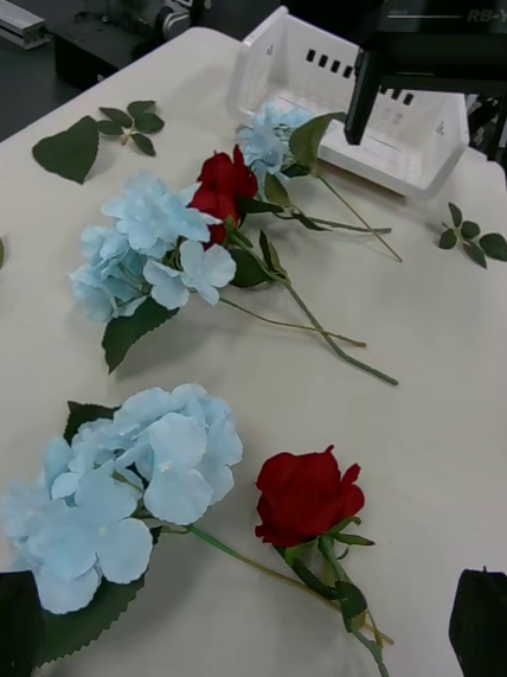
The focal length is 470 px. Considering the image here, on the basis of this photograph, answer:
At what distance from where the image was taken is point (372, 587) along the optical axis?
360 mm

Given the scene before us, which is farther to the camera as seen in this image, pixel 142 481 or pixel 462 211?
pixel 462 211

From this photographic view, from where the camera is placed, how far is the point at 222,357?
1.517ft

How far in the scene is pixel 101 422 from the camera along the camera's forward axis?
1.146ft

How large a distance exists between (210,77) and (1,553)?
841 mm

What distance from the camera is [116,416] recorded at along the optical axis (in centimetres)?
30.9

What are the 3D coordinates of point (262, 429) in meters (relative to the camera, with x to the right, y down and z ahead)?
(0.008, 0.084, 0.423)

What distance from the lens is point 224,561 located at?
34.1 cm

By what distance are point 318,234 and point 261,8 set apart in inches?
141.74

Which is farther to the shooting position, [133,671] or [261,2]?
[261,2]

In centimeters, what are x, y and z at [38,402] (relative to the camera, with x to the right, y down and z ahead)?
(-17.7, 5.3, 37.9)

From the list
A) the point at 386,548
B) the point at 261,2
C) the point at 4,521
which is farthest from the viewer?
the point at 261,2

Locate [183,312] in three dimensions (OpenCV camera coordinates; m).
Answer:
(-0.073, -0.027, 0.484)

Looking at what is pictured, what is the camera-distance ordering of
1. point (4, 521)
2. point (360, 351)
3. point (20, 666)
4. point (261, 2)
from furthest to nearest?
point (261, 2), point (360, 351), point (4, 521), point (20, 666)

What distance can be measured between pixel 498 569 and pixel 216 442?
11.45 inches

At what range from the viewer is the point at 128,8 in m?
2.107

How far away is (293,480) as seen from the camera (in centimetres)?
33.2

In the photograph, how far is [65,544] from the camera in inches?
10.06

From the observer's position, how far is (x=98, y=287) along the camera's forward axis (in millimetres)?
427

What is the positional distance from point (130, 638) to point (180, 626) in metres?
0.033

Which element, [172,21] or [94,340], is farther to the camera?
[172,21]

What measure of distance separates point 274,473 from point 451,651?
0.644ft

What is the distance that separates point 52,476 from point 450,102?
894 millimetres
